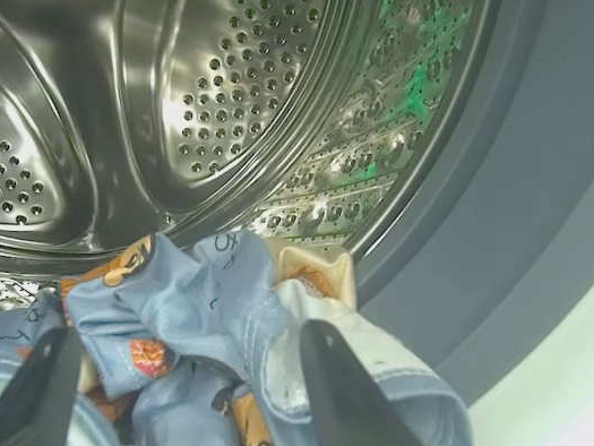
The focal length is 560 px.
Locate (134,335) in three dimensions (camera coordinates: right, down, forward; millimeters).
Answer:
(-53, 37, 177)

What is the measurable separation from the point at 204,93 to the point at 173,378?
0.295 meters

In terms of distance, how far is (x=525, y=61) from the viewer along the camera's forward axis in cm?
17.3

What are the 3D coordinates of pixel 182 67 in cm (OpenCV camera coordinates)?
(-8.6, -11.7, 41.3)

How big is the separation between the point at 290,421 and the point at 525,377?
85 mm

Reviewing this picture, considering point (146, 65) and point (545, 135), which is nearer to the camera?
point (545, 135)

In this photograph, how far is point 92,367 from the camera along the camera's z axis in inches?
6.71

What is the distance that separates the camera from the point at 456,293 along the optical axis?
0.186 metres

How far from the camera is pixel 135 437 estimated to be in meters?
0.163

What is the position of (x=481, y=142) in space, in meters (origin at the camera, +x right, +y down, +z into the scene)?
(0.059, -0.026, 0.192)

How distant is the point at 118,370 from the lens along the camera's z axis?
170 millimetres

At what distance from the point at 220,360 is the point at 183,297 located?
25 mm

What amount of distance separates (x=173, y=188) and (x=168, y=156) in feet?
0.085

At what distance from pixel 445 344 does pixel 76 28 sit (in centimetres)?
32.9

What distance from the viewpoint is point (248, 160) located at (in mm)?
450

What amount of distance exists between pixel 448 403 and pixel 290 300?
5.1 centimetres

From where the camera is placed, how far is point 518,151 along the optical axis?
0.575 feet

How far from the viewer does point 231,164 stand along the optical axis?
448 mm

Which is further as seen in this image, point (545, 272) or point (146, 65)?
point (146, 65)

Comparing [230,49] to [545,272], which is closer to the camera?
[545,272]

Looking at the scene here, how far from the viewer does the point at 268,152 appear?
450 mm
